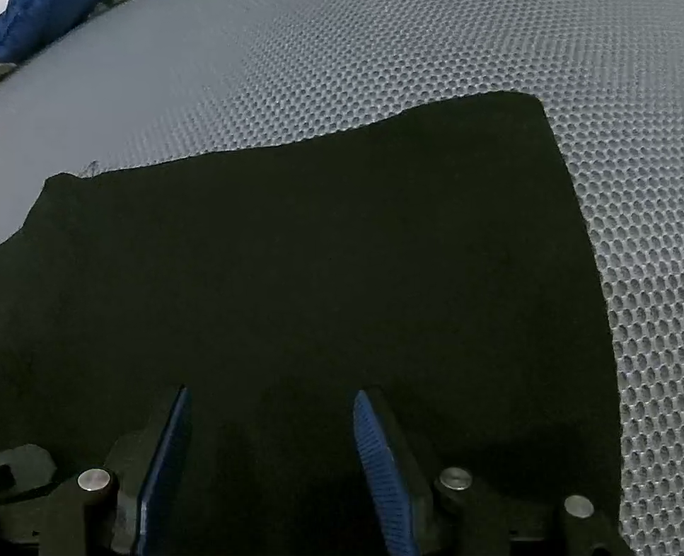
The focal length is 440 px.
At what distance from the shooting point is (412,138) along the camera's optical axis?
17.8 cm

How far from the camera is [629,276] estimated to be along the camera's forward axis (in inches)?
5.32

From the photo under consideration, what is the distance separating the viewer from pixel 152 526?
6.6 cm

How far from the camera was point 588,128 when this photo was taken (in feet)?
0.538

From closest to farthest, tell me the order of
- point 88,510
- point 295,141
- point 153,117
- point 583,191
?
point 88,510 → point 583,191 → point 295,141 → point 153,117

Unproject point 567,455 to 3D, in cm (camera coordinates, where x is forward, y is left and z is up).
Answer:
(10.9, -6.8, -5.1)

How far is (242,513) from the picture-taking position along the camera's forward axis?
12.9 centimetres

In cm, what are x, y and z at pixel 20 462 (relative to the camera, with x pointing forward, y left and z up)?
(13.0, 12.6, -7.6)

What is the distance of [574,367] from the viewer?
11.9 cm

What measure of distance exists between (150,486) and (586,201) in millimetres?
171

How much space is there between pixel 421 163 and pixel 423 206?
22 mm

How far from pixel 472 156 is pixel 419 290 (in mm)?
62

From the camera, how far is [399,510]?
0.076 meters

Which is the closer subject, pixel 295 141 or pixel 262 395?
pixel 262 395

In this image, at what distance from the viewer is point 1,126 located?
0.382 metres

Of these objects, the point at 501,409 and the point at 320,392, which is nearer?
the point at 501,409

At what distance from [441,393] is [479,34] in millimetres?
192

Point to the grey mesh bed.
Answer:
(555, 72)
